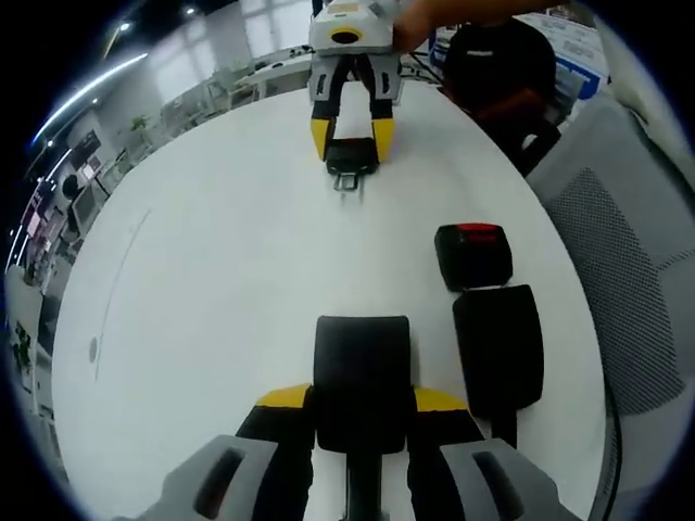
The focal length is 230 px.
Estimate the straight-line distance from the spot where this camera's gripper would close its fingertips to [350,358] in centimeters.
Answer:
2.5

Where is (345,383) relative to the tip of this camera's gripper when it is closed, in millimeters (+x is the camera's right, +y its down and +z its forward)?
(-9, -9, -19)

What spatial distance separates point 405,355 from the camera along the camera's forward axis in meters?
0.102

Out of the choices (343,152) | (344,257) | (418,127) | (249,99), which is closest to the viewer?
(344,257)

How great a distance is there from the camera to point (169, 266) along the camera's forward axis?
186 mm

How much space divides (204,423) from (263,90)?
236.6 centimetres

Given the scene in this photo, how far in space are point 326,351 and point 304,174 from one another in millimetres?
197

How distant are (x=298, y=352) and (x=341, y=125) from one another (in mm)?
309

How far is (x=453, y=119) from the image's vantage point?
11.31 inches

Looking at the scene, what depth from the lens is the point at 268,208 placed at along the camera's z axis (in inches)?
8.16

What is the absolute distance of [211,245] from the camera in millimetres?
192

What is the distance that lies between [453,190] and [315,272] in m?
0.154

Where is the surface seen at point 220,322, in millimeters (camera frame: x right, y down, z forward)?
(-105, 37, 152)

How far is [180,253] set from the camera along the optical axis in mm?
193

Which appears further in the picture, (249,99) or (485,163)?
(249,99)

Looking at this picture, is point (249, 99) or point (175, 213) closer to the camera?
point (175, 213)

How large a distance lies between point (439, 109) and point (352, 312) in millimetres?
387

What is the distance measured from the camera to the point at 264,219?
0.658 feet

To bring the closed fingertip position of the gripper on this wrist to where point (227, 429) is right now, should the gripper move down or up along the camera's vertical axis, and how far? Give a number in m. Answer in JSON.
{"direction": "down", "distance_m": 0.045}

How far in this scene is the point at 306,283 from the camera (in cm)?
16.5

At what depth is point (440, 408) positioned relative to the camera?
0.078 metres

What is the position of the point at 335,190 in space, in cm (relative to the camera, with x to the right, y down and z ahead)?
(-2.2, -8.2, 21.2)

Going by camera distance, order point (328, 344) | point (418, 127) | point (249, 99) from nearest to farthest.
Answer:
1. point (328, 344)
2. point (418, 127)
3. point (249, 99)

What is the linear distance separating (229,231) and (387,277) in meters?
0.156

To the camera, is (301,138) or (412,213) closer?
(412,213)

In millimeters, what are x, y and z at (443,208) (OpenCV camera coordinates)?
(78, -60, 192)

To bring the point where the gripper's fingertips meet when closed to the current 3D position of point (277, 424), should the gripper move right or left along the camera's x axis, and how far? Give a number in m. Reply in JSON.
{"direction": "left", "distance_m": 0.033}
